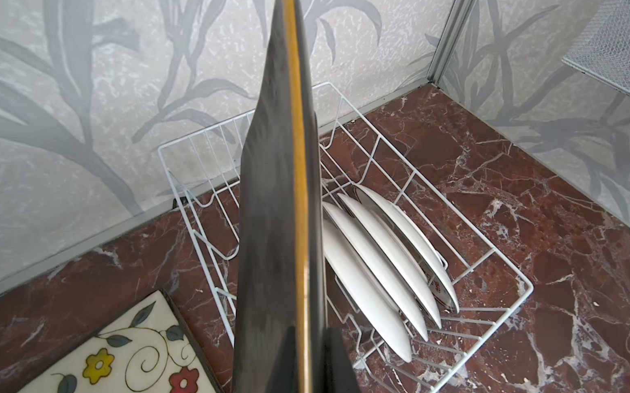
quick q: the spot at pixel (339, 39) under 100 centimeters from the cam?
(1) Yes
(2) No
1
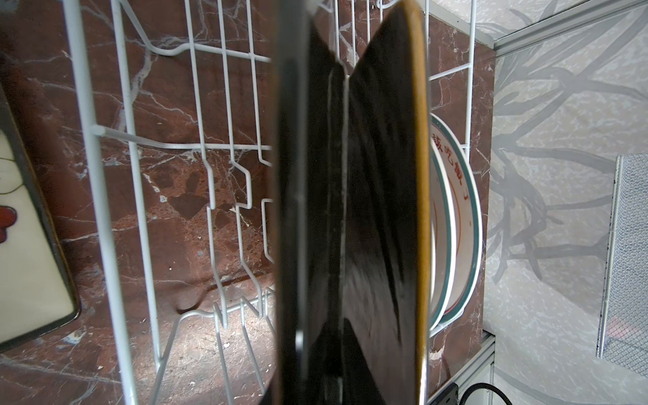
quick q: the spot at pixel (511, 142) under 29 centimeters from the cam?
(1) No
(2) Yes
1
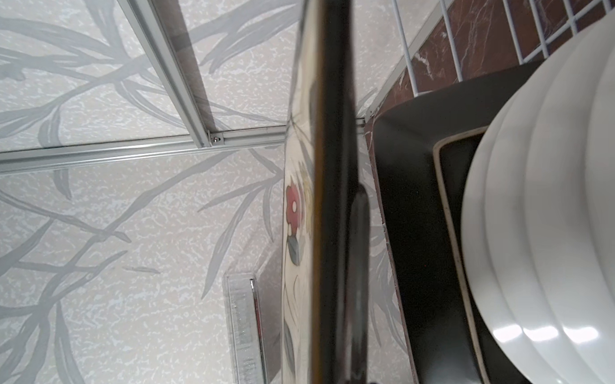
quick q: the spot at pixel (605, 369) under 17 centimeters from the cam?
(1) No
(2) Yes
2
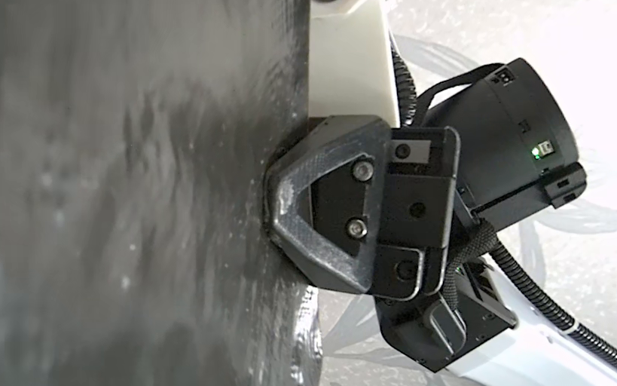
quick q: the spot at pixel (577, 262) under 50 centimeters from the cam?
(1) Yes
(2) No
2
